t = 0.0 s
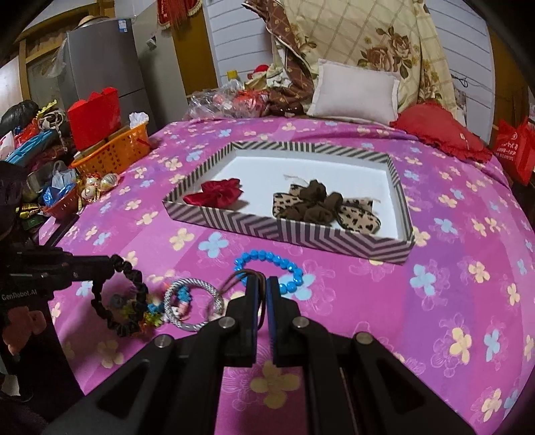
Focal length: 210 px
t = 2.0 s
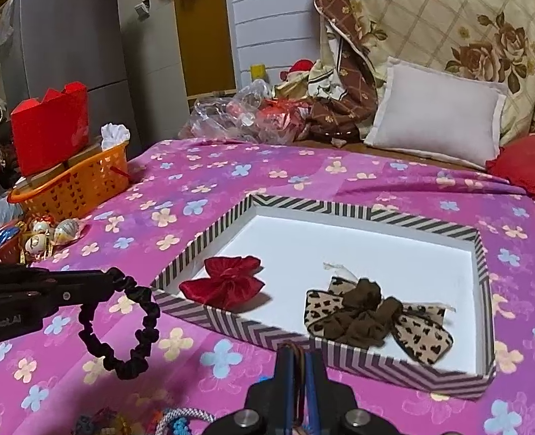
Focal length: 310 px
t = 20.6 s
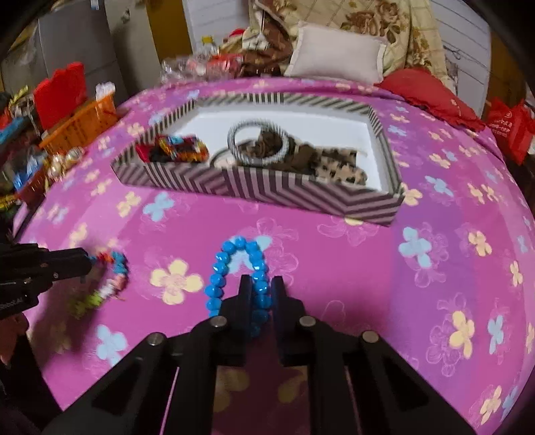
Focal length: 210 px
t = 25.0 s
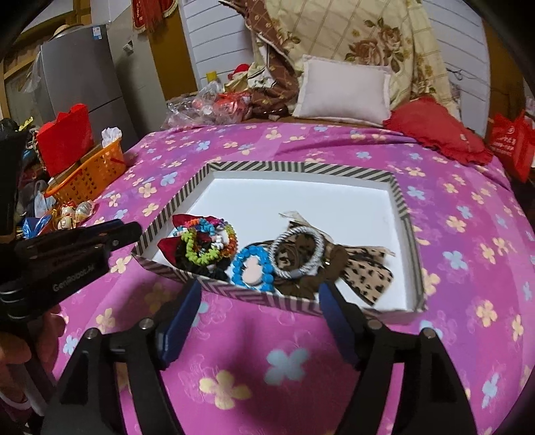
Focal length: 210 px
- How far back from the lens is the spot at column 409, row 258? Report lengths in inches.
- 6.8 inches
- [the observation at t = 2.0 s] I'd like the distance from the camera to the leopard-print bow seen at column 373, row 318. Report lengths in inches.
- 9.2 inches
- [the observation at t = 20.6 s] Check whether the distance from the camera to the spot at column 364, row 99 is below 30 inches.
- Yep
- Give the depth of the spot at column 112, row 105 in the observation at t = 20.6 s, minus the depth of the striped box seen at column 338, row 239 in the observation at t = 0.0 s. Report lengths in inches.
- 10.4 inches
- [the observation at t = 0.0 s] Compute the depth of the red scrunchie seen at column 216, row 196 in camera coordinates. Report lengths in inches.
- 11.0 inches
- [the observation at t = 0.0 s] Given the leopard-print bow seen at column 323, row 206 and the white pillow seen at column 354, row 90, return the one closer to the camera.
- The leopard-print bow
